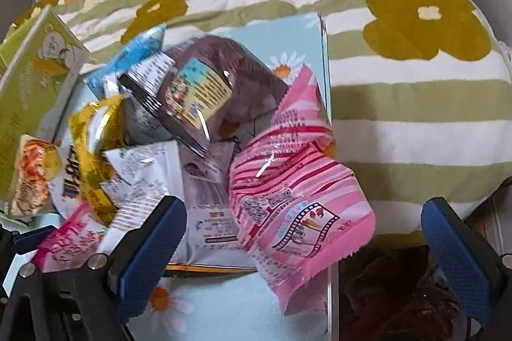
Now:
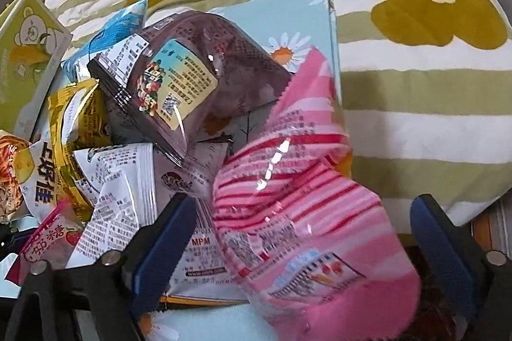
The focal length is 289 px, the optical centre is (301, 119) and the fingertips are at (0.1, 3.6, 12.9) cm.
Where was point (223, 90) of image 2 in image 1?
[235, 99]
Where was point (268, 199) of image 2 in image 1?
[273, 172]
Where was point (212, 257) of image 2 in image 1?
[226, 227]
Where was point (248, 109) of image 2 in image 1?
[254, 116]
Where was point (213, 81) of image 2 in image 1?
[228, 91]
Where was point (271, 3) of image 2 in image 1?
[273, 25]
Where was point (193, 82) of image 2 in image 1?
[213, 92]
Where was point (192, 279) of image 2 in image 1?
[209, 246]
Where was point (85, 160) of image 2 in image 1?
[116, 157]
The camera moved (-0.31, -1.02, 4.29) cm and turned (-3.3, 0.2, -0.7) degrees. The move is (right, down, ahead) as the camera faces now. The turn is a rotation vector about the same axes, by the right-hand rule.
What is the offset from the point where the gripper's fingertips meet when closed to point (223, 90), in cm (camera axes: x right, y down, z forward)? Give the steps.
In image 1: (235, 99)
Lens distortion: too large to triangulate
Estimated depth ≈ 16.5 cm
Right of the camera ≈ -4.6 cm
Down from the camera ≈ -1.8 cm
From the fingertips = (right, down, depth) - fingertips = (-4.6, -1.8, 16.5) - (0.1, 3.6, 12.9) = (-4.7, -5.4, 3.6) cm
Between the fingers? no
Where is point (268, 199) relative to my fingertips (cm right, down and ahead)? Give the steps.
In image 1: (273, 172)
Lens distortion: small
With the camera's turn undone = (273, 172) rotated by (3.3, -0.2, 0.7) degrees = (272, 155)
Disparity in y = 155 - 199 = -44 px
Pixels from centre = 155 - 119 = 36 px
Depth = (focal length * move down - pixels from centre * move ahead) / disparity = (289 * (-1.02) - 36 * 4.29) / (-44) = (-294.78 - 154.44) / (-44) = -449.22 / (-44) = 10.2 cm
Right of the camera = (x - centre x) * depth / focal length = (268 - 301) * 10.2 / 289 = -1.2 cm
Down from the camera = (y - centre y) * depth / focal length = (199 - 119) * 10.2 / 289 = 2.8 cm
From the fingertips = (right, down, depth) - fingertips = (-1.2, 2.8, 10.2) - (0.1, 3.6, 12.9) = (-1.3, -0.8, -2.7) cm
Between the fingers? maybe
